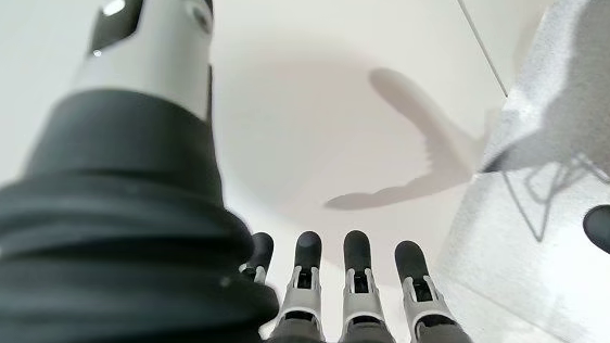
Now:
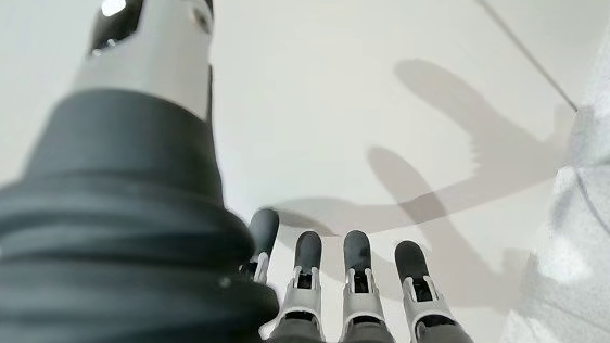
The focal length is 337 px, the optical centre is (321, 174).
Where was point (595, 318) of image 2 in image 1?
[500, 299]
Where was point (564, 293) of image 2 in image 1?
[476, 275]
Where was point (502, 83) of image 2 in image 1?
[438, 43]
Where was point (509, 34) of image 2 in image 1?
out of view
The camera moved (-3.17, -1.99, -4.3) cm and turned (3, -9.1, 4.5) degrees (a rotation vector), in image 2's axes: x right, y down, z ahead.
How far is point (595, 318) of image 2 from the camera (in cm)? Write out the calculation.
Match in image 1: (500, 299)
Lens distortion: too large to triangulate
Depth: about 55.6 cm
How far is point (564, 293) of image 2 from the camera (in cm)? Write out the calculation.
Match in image 1: (476, 275)
Lens distortion: too large to triangulate
Depth: about 58.0 cm
